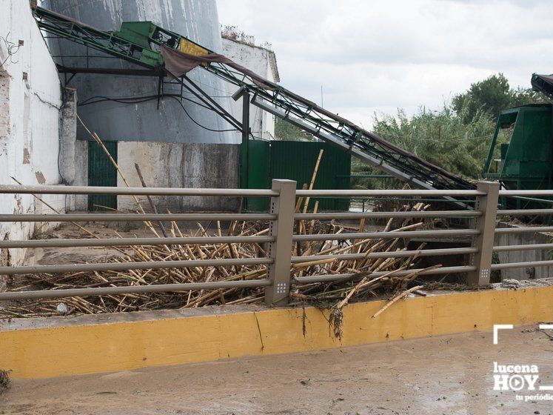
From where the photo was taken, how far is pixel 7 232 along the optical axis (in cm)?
859

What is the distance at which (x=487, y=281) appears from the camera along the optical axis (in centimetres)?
651

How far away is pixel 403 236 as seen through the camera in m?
6.11

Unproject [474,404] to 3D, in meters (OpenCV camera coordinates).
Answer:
(1.45, 1.44, 4.53)

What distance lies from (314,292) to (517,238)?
9899 millimetres

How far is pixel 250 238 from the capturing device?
16.8 ft

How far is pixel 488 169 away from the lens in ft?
64.5

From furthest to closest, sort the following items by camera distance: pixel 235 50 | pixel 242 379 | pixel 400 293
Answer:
1. pixel 235 50
2. pixel 400 293
3. pixel 242 379

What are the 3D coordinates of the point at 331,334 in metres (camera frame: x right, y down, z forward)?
(0.49, 1.15, 5.57)

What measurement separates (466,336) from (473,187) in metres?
14.0

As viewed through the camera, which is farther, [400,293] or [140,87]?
[140,87]

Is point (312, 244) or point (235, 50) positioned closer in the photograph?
point (312, 244)

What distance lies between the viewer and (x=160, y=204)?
19582 mm

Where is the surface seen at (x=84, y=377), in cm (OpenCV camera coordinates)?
(-144, 127, 457)

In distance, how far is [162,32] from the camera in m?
20.4

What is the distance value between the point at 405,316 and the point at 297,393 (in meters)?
1.74

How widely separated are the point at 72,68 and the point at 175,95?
3545 millimetres

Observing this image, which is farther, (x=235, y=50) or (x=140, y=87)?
(x=235, y=50)

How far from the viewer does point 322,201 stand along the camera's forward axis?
20365 millimetres

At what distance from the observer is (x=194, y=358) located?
501cm

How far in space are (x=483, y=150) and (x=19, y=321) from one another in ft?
86.6

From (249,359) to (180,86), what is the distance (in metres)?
18.1

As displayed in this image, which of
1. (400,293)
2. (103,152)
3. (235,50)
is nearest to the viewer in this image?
(400,293)
